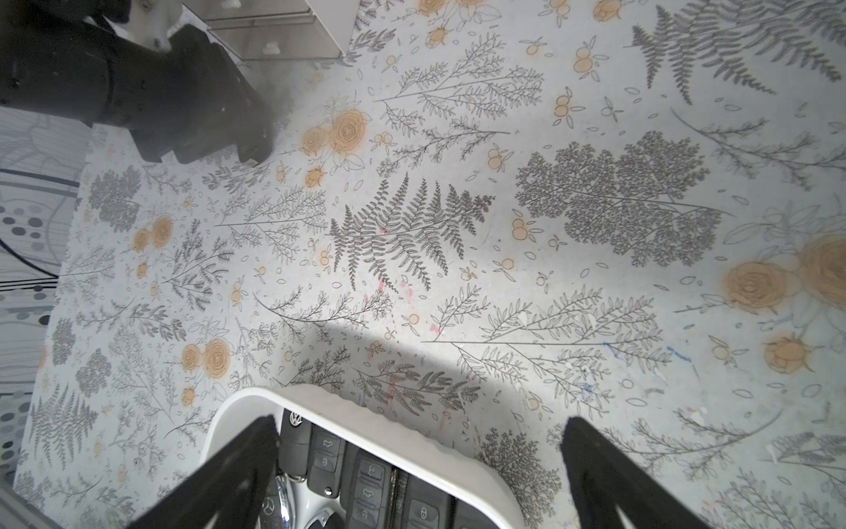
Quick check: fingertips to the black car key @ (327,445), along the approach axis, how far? 93 millimetres
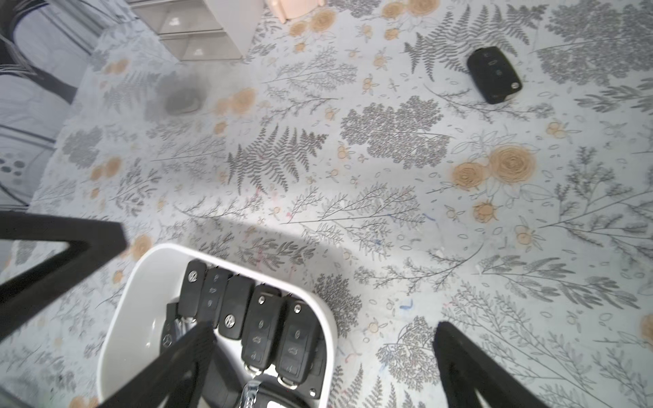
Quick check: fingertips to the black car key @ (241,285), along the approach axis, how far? 138 millimetres
